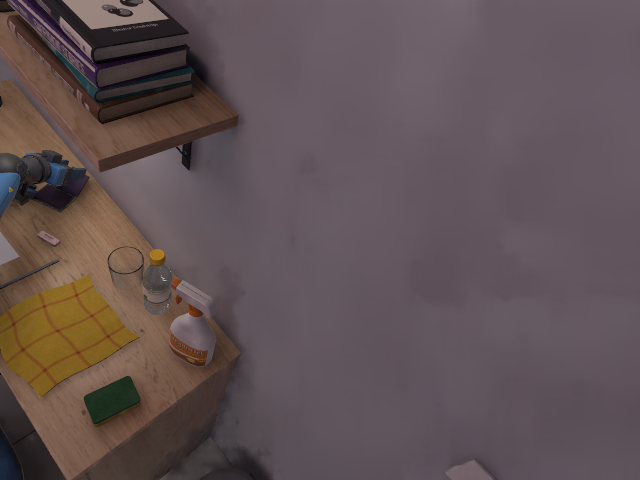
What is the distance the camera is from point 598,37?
1.053ft

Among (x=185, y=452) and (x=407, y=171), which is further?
(x=185, y=452)

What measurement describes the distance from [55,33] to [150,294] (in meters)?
0.594

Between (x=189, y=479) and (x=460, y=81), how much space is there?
1672 mm

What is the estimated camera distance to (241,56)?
1.972 feet

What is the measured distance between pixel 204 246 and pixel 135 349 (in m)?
0.297

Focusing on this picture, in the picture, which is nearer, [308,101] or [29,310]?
[308,101]

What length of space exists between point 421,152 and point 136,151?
1.183ft

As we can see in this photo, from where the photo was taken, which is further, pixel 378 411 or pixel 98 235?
pixel 98 235

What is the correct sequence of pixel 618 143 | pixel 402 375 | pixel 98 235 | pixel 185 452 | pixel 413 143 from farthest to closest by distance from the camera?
pixel 185 452, pixel 98 235, pixel 402 375, pixel 413 143, pixel 618 143

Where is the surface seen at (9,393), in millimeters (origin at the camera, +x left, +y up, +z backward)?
(1138, -563, -1583)

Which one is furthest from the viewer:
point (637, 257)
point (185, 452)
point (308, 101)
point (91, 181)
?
point (185, 452)

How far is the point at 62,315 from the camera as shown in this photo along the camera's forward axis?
0.996m

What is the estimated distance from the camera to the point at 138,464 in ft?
3.802

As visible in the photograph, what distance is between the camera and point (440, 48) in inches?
15.96

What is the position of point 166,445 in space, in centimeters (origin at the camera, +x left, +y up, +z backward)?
(44.1, -59.0, -124.0)

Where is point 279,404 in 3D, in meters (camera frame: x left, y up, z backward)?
(0.099, -0.404, -1.060)

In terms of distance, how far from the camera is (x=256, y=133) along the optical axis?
2.144ft

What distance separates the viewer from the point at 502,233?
445 millimetres

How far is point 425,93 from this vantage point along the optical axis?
436 mm

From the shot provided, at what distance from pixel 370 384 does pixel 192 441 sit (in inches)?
39.99

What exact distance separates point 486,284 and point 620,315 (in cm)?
12.7

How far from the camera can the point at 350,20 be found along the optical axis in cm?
45.8
